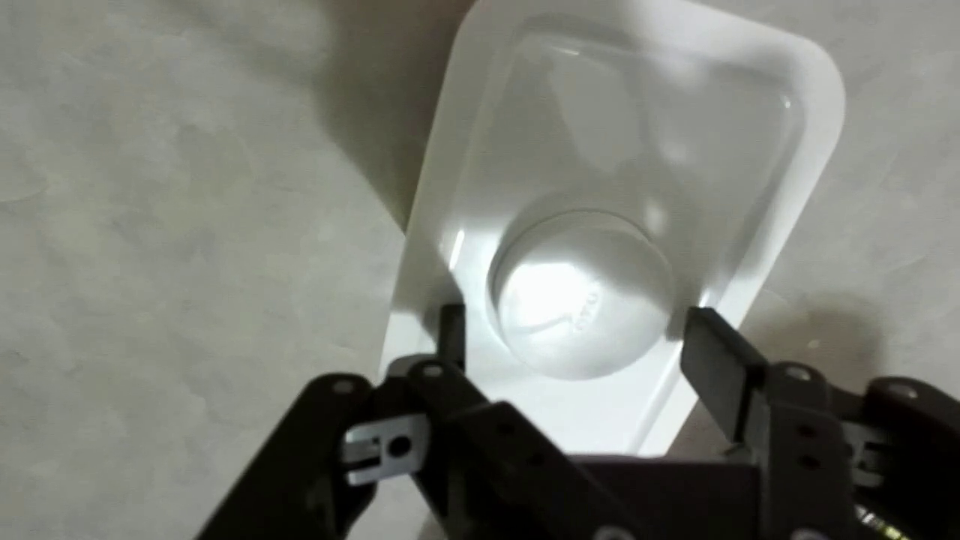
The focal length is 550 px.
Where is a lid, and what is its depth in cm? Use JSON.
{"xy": [592, 248], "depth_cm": 15.3}
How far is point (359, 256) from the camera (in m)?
0.331
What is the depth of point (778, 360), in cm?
39.1
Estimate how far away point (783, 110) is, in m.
0.145
